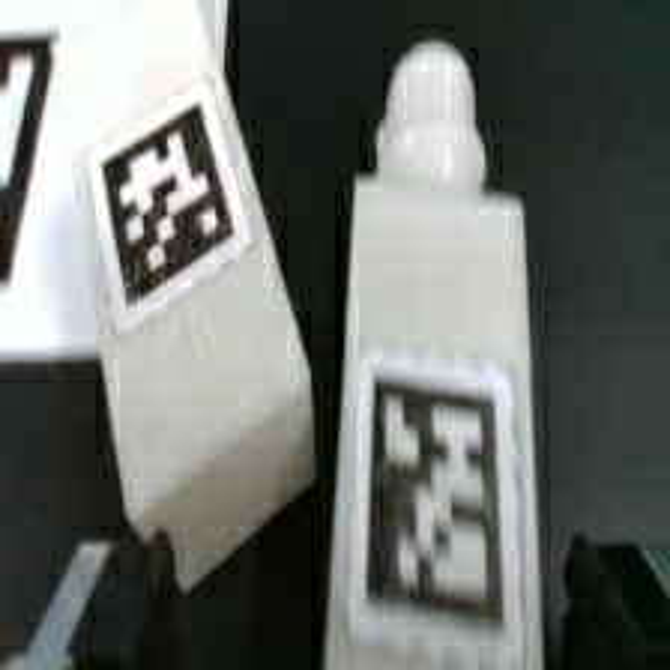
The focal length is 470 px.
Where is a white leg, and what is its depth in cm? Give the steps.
Position in the image: (435, 360)
Edges: (345, 355), (527, 355)
Span in the image = 527 - 345 = 182 px
Real span ≈ 2.9 cm
Distance = focal length · real span / span in the image = 470 · 2.9 / 182 = 7.5 cm
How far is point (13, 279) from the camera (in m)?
0.116
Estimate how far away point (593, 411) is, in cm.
10.6
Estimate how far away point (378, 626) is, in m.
0.065
